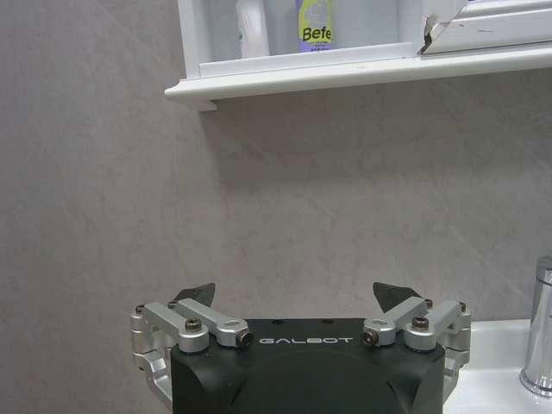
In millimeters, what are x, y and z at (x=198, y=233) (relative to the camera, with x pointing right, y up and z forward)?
(-128, -35, 554)

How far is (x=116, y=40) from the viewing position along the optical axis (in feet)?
1.681

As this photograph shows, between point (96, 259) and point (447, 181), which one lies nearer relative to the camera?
point (447, 181)

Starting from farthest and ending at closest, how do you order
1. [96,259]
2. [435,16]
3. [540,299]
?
[96,259] > [540,299] > [435,16]

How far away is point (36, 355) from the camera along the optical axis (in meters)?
0.614

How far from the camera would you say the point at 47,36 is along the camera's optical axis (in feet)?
1.703

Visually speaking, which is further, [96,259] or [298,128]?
[96,259]

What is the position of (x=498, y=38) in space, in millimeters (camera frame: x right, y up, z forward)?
(242, 189, 366)

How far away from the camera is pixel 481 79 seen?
1.584 feet

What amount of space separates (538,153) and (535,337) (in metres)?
0.265

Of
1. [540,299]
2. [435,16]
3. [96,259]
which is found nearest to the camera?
[435,16]

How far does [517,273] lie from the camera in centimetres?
52.7

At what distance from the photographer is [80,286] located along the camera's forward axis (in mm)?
585

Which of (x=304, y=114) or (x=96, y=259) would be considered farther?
(x=96, y=259)

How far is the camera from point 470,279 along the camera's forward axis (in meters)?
0.535

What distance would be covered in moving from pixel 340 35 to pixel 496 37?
201 mm

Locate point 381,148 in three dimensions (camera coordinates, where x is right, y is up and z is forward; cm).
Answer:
(15.7, 9.5, 51.0)

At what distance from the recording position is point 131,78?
520 millimetres

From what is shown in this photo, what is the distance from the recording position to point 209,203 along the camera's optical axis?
0.545 m

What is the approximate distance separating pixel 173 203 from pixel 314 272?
0.253 metres

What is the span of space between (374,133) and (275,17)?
221 mm

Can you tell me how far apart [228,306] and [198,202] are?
0.183m

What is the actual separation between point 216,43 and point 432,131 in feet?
1.128
